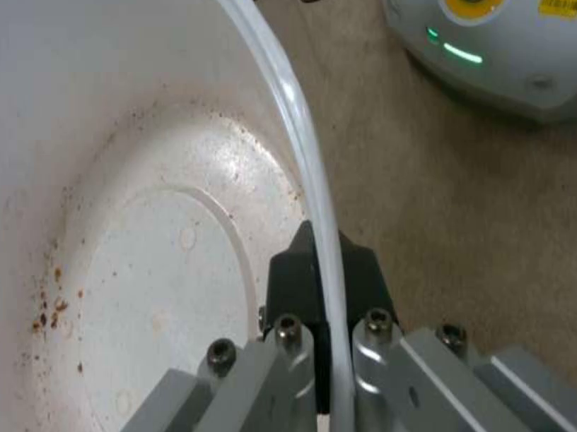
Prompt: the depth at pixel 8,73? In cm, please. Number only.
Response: 16

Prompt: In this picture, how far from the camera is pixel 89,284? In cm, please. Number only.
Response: 20

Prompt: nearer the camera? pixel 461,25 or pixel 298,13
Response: pixel 461,25

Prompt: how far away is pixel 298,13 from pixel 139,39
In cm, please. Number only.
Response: 79

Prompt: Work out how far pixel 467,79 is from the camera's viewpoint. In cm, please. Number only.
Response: 54

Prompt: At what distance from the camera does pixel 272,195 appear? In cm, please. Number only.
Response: 17

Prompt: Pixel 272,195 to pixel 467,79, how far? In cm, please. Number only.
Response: 50

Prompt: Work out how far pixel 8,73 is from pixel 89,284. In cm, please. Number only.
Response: 9

